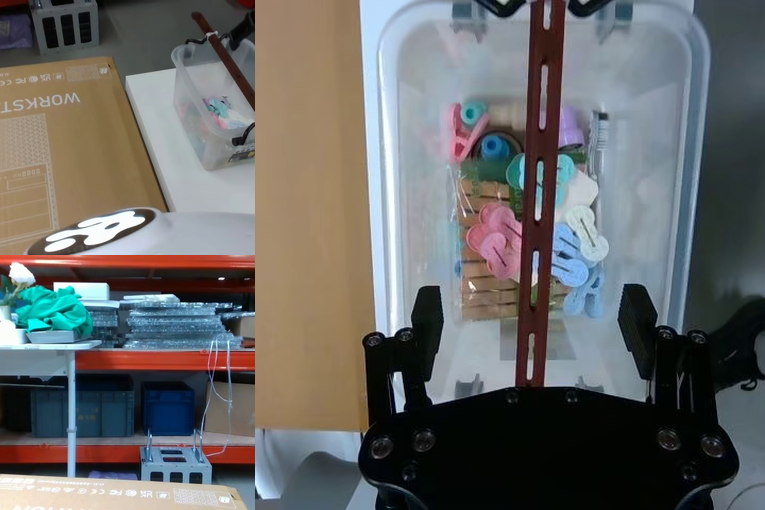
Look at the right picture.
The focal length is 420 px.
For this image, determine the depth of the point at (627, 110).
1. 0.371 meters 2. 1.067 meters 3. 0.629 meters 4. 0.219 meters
1
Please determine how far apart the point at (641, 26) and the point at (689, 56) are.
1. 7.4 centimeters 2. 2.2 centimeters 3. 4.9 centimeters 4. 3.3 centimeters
4
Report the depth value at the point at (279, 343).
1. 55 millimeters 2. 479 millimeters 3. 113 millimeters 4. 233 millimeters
2
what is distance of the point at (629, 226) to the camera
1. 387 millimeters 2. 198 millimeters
1
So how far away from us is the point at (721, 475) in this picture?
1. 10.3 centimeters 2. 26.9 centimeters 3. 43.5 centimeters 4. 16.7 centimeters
1
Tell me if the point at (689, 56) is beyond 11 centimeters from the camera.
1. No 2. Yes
2
